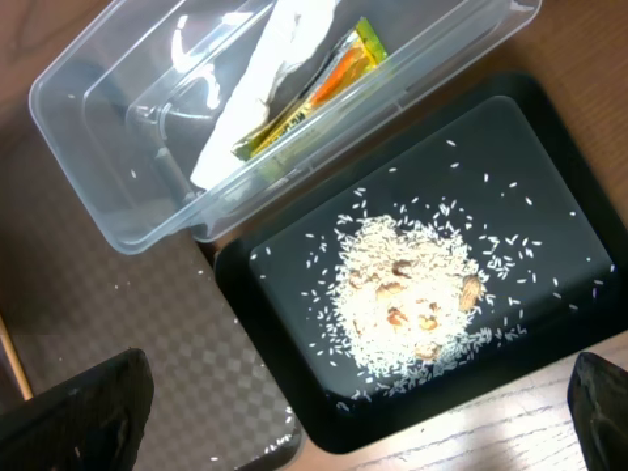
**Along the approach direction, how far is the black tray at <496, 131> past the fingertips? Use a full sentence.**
For the fingertips to be even with the black tray at <496, 131>, the arm must advance 9.4 inches.

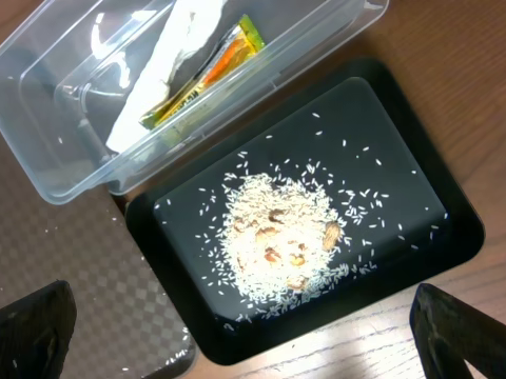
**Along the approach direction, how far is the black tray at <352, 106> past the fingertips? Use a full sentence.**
For the fingertips to be even with the black tray at <352, 106>, the arm must advance 9.4 inches.

